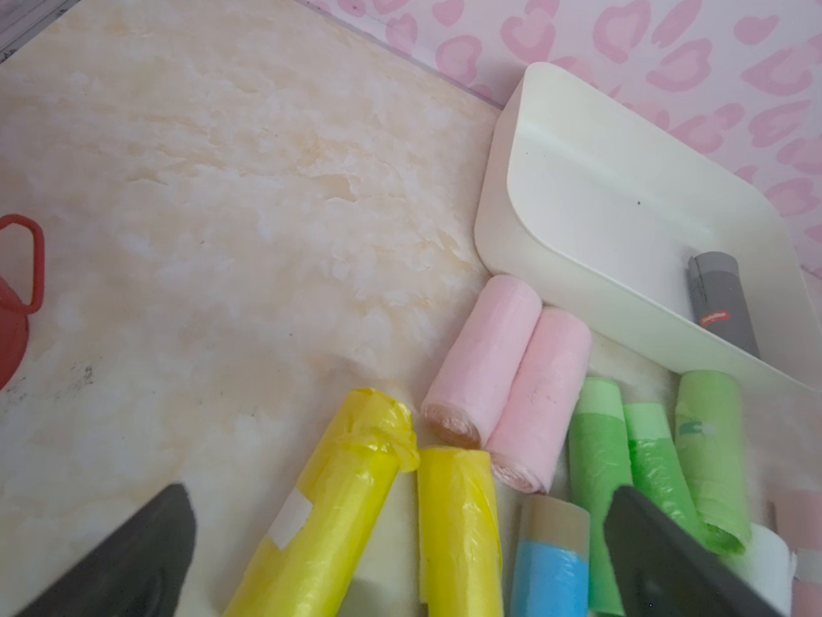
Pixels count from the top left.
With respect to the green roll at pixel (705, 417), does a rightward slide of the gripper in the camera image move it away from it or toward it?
toward it
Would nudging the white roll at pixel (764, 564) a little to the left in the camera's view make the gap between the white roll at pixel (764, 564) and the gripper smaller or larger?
smaller
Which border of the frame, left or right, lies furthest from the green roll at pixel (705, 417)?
left
